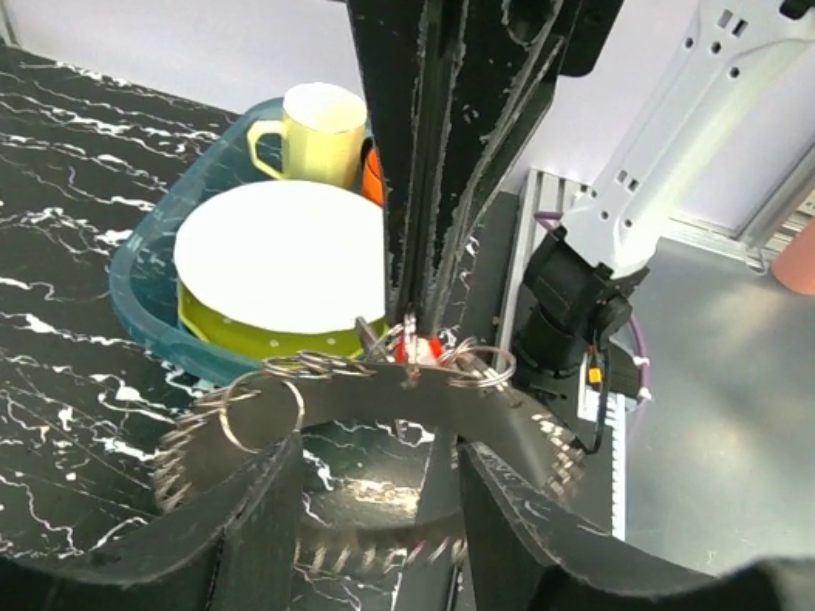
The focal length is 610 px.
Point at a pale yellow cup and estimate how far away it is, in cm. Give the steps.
Pixel: (322, 127)
Endpoints: (252, 124), (362, 139)
Size in pixels = √((362 - 252)² + (139 - 124)²) = 111 px
Actual size ≈ 10.7 cm
Depth = focal length · actual size / size in pixels = 610 · 10.7 / 111 = 58.8 cm
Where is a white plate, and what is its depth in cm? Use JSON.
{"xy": [282, 256], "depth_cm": 52.4}
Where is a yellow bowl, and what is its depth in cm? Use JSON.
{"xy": [257, 344], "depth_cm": 47.5}
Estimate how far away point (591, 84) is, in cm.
69.7
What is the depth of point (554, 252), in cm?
48.7
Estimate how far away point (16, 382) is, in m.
0.484
